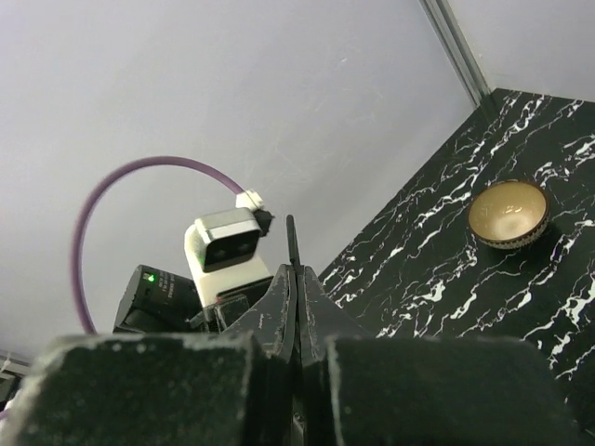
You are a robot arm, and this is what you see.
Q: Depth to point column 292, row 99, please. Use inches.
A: 25.8 in.
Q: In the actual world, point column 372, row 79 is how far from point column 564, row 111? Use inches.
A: 13.4 in.
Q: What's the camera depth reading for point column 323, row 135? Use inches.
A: 28.0 in.
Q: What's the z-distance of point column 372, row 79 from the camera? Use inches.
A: 27.4 in.
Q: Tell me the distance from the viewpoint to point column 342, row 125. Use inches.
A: 28.3 in.
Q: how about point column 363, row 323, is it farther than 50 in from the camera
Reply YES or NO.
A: NO.
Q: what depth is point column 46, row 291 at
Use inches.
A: 25.5 in.
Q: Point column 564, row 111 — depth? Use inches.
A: 24.7 in.
